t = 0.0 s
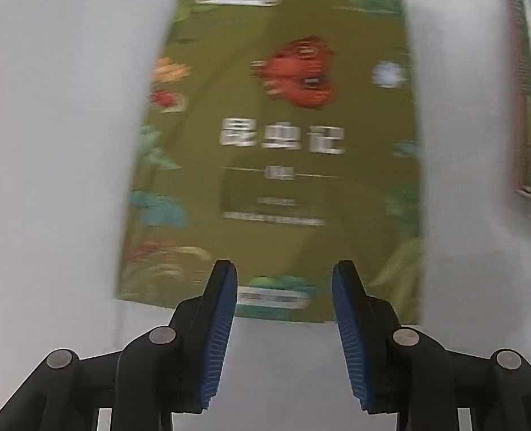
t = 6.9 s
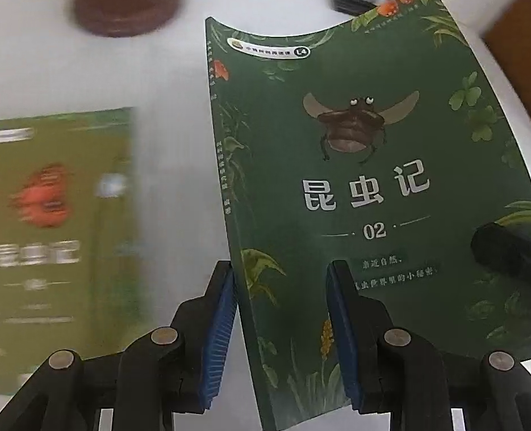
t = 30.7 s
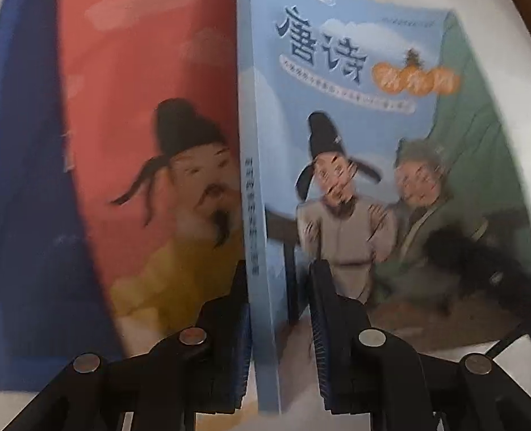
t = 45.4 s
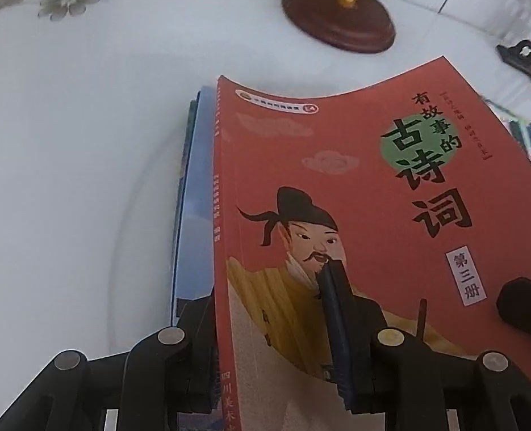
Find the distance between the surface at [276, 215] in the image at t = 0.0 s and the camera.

~0.177 m

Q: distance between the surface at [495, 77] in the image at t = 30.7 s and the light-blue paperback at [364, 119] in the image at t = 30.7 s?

~0.182 m

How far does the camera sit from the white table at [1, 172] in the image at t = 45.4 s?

~0.209 m

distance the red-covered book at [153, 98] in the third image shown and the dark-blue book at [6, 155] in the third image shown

~0.068 m

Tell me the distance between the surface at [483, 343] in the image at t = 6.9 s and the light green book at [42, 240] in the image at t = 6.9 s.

~0.277 m

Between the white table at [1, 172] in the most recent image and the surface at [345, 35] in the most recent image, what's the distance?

~0.343 m

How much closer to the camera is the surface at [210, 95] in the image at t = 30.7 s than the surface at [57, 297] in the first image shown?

0.034 m

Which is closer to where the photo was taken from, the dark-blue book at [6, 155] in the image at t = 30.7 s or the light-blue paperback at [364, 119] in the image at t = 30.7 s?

the dark-blue book

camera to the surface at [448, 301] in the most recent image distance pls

~0.124 m

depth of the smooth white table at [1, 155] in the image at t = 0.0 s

~0.185 m

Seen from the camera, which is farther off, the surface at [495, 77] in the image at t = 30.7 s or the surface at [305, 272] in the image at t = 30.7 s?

the surface at [495, 77] in the image at t = 30.7 s

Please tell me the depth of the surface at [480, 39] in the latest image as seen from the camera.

~0.421 m

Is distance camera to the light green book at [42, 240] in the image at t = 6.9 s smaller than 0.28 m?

yes

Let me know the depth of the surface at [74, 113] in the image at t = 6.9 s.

~0.258 m

